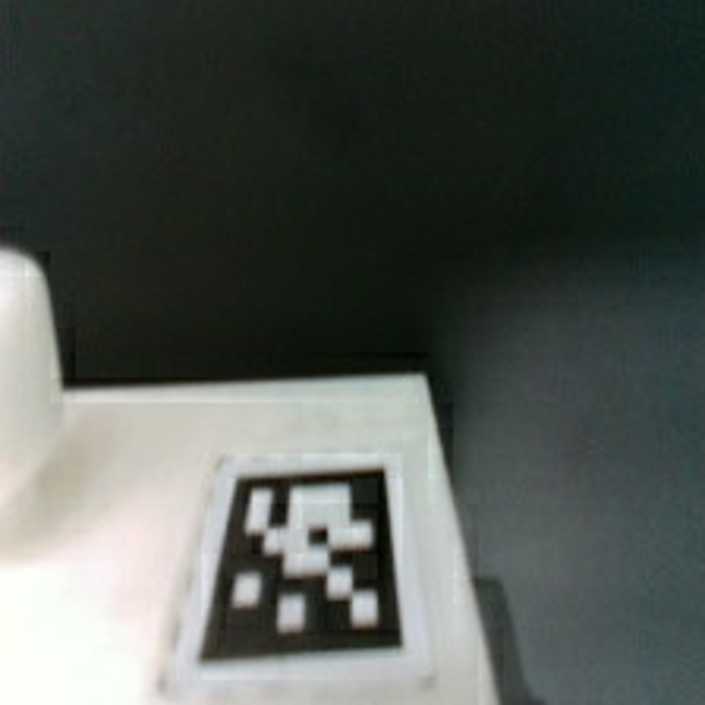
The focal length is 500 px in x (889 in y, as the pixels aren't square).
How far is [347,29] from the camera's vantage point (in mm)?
81

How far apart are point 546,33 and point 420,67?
2.1cm

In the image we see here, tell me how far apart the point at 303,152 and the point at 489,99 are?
1.25 inches

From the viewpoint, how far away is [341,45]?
0.08 meters

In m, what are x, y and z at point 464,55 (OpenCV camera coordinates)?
(0.018, -0.027, 0.082)

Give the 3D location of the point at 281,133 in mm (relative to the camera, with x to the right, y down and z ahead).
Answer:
(-13, -20, 84)

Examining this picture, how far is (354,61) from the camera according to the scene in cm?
8.2

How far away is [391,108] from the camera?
8.3cm

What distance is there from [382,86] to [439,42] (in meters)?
0.01

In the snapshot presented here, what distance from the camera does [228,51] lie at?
0.266ft

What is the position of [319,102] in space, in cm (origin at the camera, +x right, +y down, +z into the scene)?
(-0.6, -2.3, 8.3)

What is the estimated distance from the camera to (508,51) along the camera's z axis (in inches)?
3.24

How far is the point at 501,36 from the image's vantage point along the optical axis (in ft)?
0.27

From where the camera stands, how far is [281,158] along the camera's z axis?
3.33 inches

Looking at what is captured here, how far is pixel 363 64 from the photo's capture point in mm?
82
